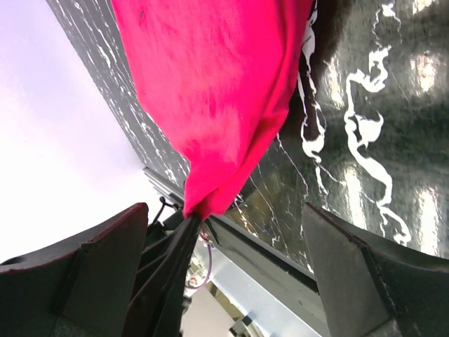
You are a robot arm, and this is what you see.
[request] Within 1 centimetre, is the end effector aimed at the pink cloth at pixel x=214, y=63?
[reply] nope
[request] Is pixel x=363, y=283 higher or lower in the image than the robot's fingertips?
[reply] lower
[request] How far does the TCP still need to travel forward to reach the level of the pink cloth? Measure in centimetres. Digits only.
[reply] 9.3
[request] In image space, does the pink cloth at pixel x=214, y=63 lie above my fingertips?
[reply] yep
